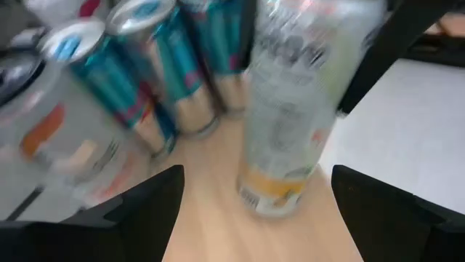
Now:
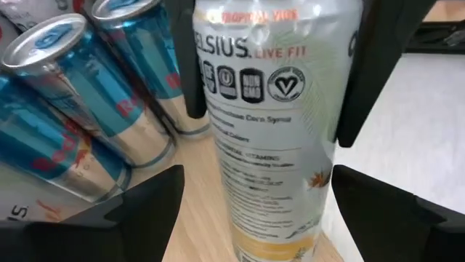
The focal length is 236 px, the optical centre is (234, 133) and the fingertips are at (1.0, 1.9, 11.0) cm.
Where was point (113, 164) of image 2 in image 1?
[166, 128]
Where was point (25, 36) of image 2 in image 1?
[122, 5]
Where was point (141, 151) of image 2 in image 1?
[191, 119]
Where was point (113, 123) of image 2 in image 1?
[177, 91]
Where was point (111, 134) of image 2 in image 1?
[172, 100]
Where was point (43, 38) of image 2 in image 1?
[137, 9]
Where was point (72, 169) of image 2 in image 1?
[137, 124]
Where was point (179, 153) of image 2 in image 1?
[220, 129]
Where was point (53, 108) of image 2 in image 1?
[134, 70]
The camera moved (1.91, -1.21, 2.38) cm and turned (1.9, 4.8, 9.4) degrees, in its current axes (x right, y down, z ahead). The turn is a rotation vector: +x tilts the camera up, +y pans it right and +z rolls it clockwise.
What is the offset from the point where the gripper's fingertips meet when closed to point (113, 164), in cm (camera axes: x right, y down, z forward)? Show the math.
Match in image 1: (166, 128)
Lens distortion: small
With the camera's turn undone = (166, 128) rotated by (-1.9, -4.8, -9.4) degrees = (145, 149)
Shift in x = 145 − 113 = 32 px
Pixels from centre = 145 − 234 = -89 px
Depth = (focal length × move right − pixels from centre × move ahead) / shift = (236 × 1.91 − (-89) × 2.38) / 32 = (450.76 − (-211.82)) / 32 = 662.58 / 32 = 20.7 cm
Right of the camera = (x − centre x) × depth / focal length = (113 − 234) × 20.7 / 236 = -10.6 cm
Down from the camera = (y − centre y) × depth / focal length = (164 − 133) × 20.7 / 236 = 2.7 cm
From the fingertips = (right, down, depth) − fingertips = (-10.6, 2.7, 20.7) − (1.0, 1.9, 11.0) = (-11.6, 0.8, 9.7) cm
Is that point where the fingertips would close? no
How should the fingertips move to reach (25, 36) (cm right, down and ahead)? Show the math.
Match in image 1: (122, 5)
Lens distortion: small
With the camera's turn undone = (122, 5) rotated by (-1.9, -4.8, -9.4) degrees = (79, 31)
Shift in x = 79 − 25 = 54 px
Pixels from centre = 79 − 234 = -155 px
Depth = (focal length × move right − pixels from centre × move ahead) / shift = (236 × 1.91 − (-155) × 2.38) / 54 = (450.76 − (-368.9)) / 54 = 819.66 / 54 = 15.2 cm
Right of the camera = (x − centre x) × depth / focal length = (25 − 234) × 15.2 / 236 = -13.5 cm
Down from the camera = (y − centre y) × depth / focal length = (36 − 133) × 15.2 / 236 = -6.2 cm
From the fingertips = (right, down, depth) − fingertips = (-13.5, -6.2, 15.2) − (1.0, 1.9, 11.0) = (-14.5, -8.1, 4.2) cm
Is that point where the fingertips would close? no
